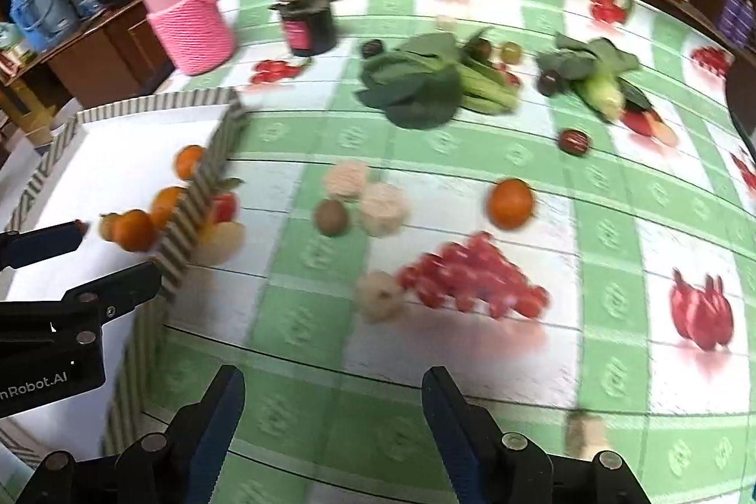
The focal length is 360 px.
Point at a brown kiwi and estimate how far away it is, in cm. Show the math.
Position in the image: (332, 216)
Edges: (331, 198), (331, 236)
Apparent size = 236 - 198 = 38 px
Physical size ≈ 2.3 cm
Depth = focal length · physical size / apparent size = 360 · 2.3 / 38 = 21.8 cm
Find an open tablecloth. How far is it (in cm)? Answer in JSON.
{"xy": [379, 431], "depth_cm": 17.0}
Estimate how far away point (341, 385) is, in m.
0.18
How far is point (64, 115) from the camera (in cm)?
131.8
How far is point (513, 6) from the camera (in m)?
0.29
